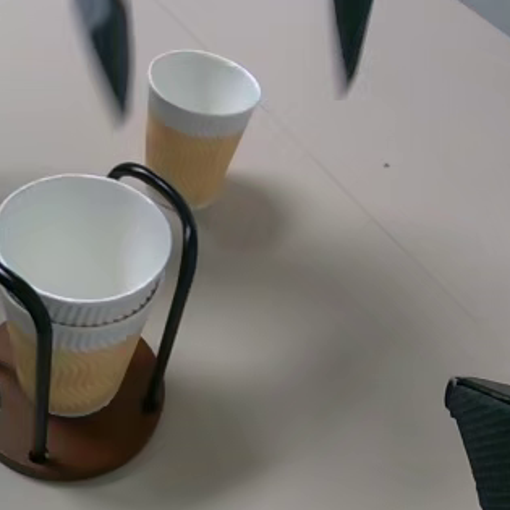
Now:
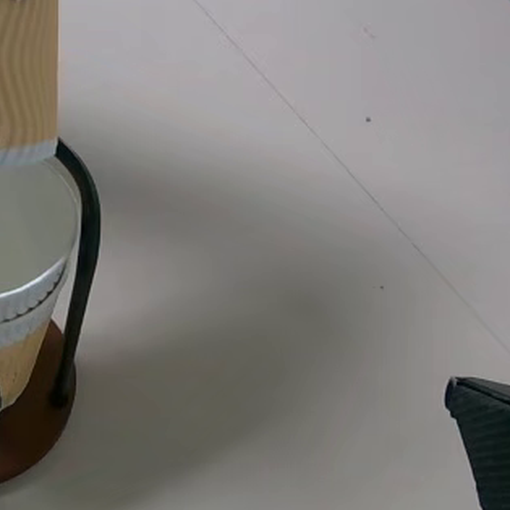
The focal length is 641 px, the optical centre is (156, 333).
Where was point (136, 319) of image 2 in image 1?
[212, 340]
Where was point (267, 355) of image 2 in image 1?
[332, 372]
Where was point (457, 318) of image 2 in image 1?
[507, 340]
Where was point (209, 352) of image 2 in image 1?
[279, 368]
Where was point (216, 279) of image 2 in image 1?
[281, 305]
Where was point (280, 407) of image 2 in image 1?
[347, 417]
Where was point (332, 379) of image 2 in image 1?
[394, 393]
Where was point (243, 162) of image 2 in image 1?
[299, 204]
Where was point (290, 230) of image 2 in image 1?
[346, 263]
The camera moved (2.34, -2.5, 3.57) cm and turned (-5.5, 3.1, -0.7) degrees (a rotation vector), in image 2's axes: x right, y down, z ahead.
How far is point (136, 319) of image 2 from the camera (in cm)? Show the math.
In image 1: (212, 340)
Lens distortion: small
With the camera's turn undone = (212, 340) rotated by (5.5, -3.1, 0.7) degrees = (178, 279)
Disparity in x = 178 - 136 = 42 px
Pixels from centre = 178 - 156 = 22 px
Depth = (focal length * move right - pixels from centre * move ahead) / disparity = (641 * 2.34 - 22 * 3.57) / 42 = (1499.94 - 78.54) / 42 = 1421.4 / 42 = 33.8 cm
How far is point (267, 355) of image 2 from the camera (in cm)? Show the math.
In image 1: (332, 372)
Lens distortion: small
With the camera's turn undone = (332, 372) rotated by (5.5, -3.1, 0.7) degrees = (295, 312)
Disparity in y = 312 - 355 = -43 px
Pixels from centre = 312 - 333 = -21 px
Depth = (focal length * move down - pixels from centre * move ahead) / disparity = (641 * (-2.5) - (-21) * 3.57) / (-43) = (-1602.5 - (-74.97)) / (-43) = -1527.53 / (-43) = 35.5 cm
